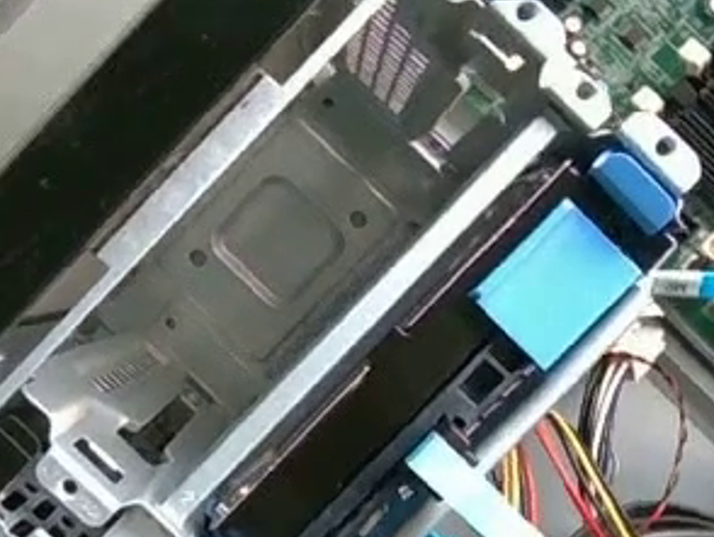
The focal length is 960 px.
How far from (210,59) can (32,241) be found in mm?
44

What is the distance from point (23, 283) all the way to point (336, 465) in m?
0.069

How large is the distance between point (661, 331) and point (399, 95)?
0.403 ft

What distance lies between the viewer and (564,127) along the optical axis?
0.619 feet

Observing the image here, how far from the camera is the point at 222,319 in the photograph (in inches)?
13.25

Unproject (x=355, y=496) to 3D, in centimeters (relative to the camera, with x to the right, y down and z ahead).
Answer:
(0.0, 4.5, 18.8)

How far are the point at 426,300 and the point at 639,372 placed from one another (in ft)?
0.518

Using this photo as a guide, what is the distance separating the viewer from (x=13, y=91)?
1.108ft

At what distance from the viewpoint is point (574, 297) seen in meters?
0.186

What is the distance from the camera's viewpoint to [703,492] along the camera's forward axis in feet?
1.132

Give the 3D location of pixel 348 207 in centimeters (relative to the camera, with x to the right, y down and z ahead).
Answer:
(-0.4, -2.1, 33.9)

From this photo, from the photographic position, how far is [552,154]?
19.4cm

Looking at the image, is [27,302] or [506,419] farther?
[506,419]

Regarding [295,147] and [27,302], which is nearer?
[27,302]

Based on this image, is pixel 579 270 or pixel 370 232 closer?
pixel 579 270

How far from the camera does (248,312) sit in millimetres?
337

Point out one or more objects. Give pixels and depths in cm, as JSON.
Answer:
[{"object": "disk", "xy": [365, 441], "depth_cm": 18.8}]

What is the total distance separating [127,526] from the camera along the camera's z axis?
0.187 m
